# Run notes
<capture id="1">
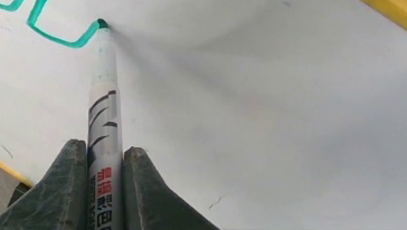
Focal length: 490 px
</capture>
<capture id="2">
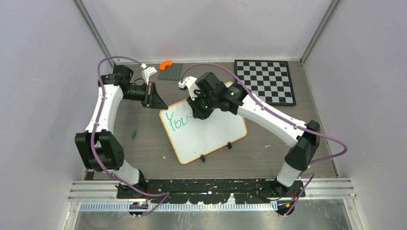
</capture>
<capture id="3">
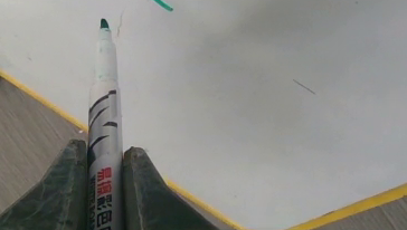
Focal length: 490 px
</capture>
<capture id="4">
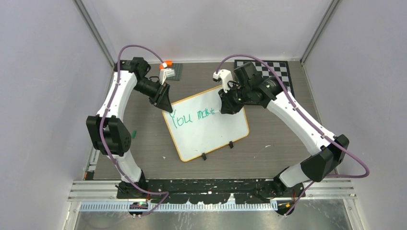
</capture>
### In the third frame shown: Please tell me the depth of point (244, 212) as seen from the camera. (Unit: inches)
13.7 inches

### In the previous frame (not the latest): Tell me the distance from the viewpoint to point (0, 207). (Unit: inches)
15.4 inches

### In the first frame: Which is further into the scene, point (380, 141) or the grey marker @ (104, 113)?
Point (380, 141)

